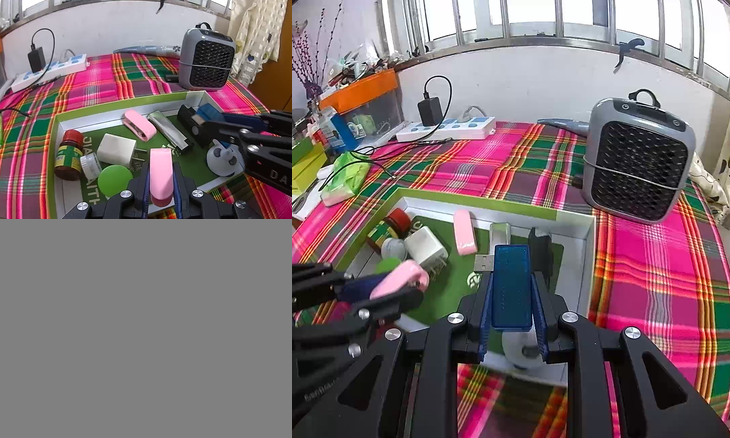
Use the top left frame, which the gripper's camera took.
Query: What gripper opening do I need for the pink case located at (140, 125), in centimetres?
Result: 2.6 centimetres
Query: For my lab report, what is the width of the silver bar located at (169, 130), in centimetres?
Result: 2.1 centimetres
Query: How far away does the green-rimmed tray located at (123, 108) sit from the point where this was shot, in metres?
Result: 0.195 metres
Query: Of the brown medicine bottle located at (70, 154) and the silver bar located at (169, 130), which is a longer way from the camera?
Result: The silver bar
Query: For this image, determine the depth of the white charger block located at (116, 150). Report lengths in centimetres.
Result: 15.0 centimetres
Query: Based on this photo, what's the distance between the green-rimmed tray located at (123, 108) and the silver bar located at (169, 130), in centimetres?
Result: 7.2 centimetres
